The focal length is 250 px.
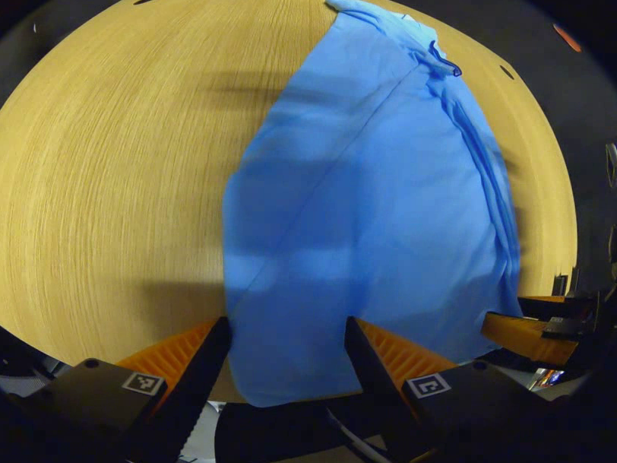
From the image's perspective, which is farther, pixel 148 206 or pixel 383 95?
pixel 383 95

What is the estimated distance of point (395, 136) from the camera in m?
0.185

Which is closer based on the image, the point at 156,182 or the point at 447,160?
the point at 156,182

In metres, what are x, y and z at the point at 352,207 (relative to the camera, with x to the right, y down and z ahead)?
(0.031, -0.019, 0.170)

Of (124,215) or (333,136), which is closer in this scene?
(124,215)

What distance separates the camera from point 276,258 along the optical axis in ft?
0.519

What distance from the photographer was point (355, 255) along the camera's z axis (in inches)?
6.62

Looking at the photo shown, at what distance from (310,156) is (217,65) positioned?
13.9 cm

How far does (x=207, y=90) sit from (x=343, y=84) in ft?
0.398

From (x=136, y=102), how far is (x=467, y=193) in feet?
1.054

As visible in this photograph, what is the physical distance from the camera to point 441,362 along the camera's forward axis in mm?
90

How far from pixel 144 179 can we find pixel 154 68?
140 millimetres

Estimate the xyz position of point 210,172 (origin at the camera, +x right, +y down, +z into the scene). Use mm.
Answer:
(-67, -46, 154)

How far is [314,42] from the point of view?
0.187 meters

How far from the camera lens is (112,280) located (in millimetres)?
130

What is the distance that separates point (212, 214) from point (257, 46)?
199 mm

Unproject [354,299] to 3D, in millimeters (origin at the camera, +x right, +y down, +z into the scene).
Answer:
(33, 55, 165)

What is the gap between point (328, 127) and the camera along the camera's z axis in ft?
0.567

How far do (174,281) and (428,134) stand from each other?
0.840 feet

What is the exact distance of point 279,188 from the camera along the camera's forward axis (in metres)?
0.163

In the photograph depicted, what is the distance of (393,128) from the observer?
0.186 meters
